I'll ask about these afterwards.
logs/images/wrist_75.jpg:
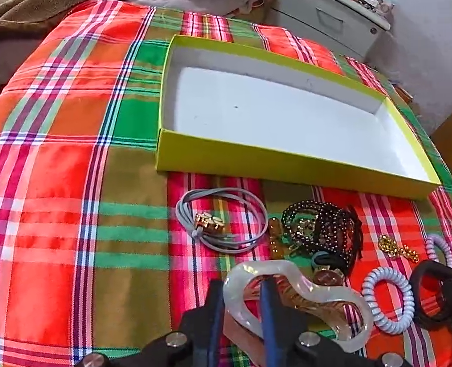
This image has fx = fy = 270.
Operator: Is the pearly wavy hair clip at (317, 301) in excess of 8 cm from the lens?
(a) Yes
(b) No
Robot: (a)
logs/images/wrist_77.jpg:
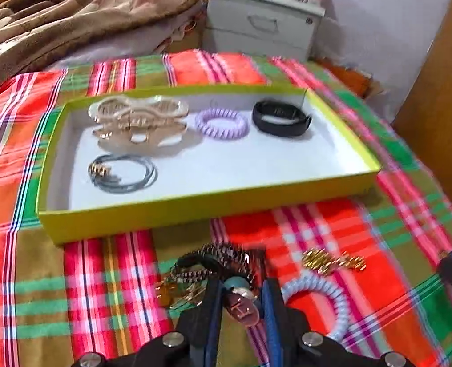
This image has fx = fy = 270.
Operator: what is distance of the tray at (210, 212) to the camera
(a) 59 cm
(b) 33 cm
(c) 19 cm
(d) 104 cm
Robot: (c)
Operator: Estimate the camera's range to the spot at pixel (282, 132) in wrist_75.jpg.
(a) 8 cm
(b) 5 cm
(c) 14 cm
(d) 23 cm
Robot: (d)
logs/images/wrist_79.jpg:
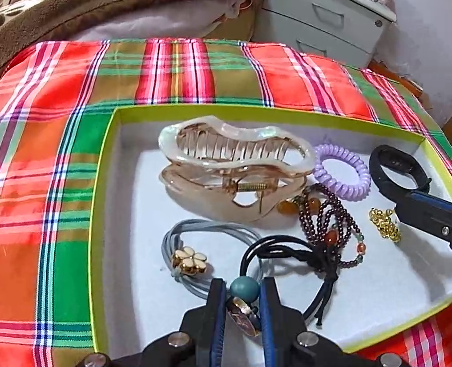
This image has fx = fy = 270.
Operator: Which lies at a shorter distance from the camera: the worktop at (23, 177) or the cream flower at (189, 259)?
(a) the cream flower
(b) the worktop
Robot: (a)
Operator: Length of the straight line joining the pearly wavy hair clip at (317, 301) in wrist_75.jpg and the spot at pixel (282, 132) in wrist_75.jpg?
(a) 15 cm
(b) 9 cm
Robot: (a)
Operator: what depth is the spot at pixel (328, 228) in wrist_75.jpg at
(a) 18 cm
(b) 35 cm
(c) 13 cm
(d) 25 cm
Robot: (a)
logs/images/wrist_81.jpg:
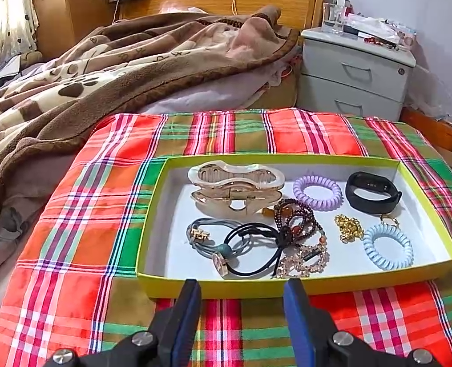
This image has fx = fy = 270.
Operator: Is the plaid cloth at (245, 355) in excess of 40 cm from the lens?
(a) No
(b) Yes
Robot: (a)
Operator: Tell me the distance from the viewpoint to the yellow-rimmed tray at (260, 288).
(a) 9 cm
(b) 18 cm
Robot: (b)
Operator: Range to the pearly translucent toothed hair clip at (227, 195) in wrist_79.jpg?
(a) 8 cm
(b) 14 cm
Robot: (b)
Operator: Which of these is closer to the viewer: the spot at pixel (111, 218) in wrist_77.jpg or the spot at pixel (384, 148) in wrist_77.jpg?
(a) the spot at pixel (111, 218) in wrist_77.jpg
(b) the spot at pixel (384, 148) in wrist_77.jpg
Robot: (a)
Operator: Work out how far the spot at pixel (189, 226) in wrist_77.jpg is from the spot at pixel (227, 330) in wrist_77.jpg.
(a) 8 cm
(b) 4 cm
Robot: (a)
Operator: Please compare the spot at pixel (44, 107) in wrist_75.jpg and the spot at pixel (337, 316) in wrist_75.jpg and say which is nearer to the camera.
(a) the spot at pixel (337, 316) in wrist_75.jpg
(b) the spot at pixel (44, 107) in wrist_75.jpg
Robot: (a)
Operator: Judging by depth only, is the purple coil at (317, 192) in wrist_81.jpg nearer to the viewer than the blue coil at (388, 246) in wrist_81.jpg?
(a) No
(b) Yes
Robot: (a)
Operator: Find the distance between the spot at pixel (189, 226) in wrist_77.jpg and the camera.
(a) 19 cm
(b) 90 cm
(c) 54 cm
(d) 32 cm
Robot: (a)
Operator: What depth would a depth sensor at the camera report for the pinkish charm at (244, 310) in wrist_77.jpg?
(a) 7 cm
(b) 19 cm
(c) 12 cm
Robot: (c)
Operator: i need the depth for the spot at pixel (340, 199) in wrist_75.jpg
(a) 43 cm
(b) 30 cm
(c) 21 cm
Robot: (c)
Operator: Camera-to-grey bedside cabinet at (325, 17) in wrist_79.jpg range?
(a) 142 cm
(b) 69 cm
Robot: (b)
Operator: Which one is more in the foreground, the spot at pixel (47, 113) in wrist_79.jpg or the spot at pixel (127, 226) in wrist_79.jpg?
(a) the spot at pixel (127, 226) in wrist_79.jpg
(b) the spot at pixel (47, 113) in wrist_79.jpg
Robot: (a)
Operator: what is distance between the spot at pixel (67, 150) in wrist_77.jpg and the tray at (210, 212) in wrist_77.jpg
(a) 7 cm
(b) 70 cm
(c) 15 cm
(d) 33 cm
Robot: (c)
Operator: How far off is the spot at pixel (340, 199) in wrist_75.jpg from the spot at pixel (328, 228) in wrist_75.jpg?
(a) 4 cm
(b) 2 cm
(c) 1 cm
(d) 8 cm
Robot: (a)
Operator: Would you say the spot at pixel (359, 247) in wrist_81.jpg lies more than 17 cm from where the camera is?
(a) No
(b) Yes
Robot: (b)
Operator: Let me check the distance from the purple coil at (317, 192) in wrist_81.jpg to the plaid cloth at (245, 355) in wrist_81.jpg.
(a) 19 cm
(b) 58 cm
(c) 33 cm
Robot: (a)
